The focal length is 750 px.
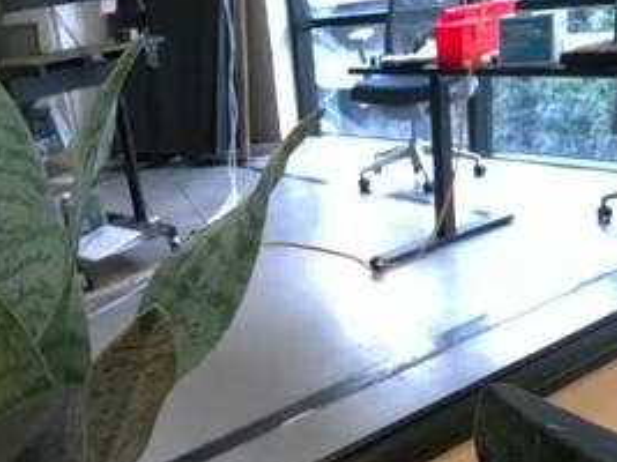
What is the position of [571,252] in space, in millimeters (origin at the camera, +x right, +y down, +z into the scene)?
(1039, 96, 3137)

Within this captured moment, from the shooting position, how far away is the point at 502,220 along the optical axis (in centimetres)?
355.0

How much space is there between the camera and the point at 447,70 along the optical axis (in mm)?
2755

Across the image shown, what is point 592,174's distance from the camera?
4.102 meters

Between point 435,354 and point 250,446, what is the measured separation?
726mm

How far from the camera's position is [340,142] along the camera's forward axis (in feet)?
16.713

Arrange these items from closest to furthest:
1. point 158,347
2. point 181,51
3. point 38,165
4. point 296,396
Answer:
point 158,347 → point 38,165 → point 296,396 → point 181,51

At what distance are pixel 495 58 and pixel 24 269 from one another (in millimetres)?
2624

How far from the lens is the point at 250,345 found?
2628 millimetres

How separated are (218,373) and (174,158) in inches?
117.95

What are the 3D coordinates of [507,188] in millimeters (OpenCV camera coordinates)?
(1005, -210, 4037)

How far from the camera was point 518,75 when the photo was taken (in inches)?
97.10

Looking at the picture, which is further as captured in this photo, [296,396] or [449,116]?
[449,116]

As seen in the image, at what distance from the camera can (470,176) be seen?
14.076 ft

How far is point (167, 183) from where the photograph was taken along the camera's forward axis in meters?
4.882

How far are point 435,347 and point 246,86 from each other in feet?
9.399

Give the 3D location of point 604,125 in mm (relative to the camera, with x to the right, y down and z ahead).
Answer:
(1467, -517, 4015)

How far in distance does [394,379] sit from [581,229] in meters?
1.485

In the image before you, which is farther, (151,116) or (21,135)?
(151,116)

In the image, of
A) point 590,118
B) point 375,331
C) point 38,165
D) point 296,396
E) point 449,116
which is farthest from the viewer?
point 590,118

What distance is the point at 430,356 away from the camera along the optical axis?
2.412 metres

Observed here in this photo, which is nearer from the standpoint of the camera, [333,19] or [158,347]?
[158,347]

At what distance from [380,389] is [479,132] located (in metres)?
2.592
